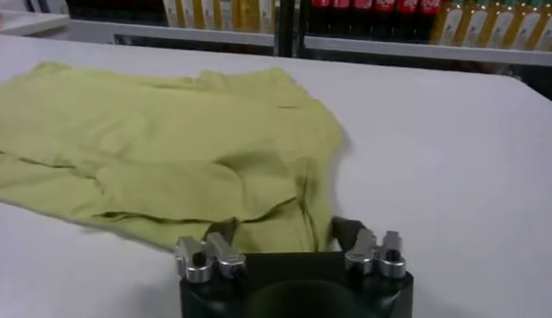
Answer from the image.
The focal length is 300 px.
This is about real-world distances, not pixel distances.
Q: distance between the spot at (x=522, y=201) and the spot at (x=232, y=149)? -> around 29.1 cm
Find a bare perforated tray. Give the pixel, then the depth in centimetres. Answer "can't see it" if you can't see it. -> can't see it
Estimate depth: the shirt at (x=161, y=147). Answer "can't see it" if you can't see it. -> around 33.4 cm
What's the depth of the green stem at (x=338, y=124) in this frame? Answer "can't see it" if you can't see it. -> can't see it
